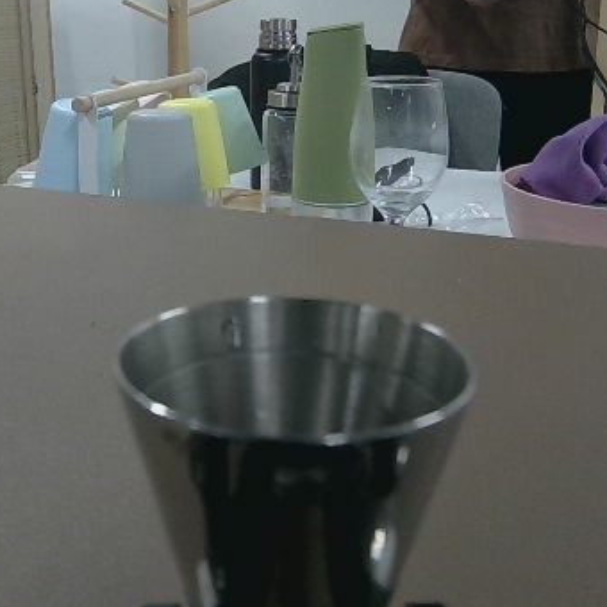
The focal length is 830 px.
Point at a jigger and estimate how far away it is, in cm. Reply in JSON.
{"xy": [293, 420], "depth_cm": 13.3}
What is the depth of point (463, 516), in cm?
26.2
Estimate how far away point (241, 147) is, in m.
0.848
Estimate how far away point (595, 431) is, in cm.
31.1
